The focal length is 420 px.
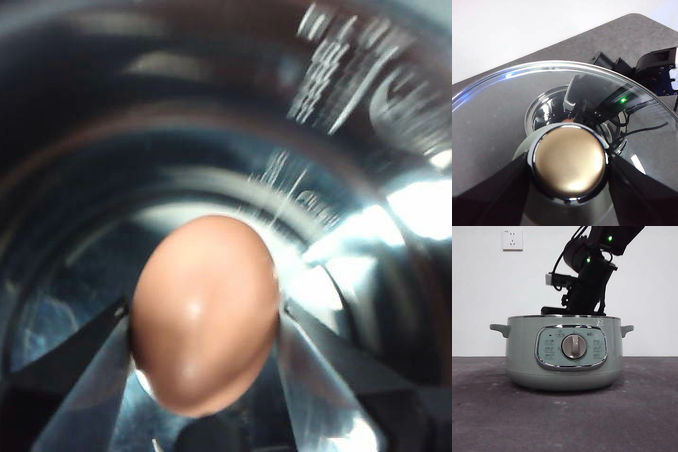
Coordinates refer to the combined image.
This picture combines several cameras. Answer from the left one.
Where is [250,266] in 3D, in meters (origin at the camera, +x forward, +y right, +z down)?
(0.114, 0.007, 0.011)

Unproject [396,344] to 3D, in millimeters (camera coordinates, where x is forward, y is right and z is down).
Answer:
(164, 64, 45)

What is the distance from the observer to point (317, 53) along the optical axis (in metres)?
0.130

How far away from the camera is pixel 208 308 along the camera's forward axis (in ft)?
0.338

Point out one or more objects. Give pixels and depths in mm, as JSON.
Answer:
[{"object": "shiny steel bowl", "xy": [38, 169], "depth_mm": 163}, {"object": "reddish-brown egg", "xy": [202, 293], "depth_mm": 105}]

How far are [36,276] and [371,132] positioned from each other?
0.145 m

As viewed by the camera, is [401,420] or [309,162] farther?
[309,162]

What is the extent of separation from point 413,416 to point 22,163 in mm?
148

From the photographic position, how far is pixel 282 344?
119mm

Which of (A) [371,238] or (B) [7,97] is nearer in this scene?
(B) [7,97]

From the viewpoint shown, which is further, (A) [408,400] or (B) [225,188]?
(B) [225,188]

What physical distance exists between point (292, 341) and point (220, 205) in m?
0.102

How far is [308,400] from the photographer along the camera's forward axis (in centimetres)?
10.1

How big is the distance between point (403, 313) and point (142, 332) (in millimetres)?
101

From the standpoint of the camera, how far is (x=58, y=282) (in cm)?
18.5

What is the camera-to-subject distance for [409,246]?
151 mm

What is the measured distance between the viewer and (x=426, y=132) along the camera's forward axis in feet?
0.414

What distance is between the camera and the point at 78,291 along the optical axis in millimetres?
188
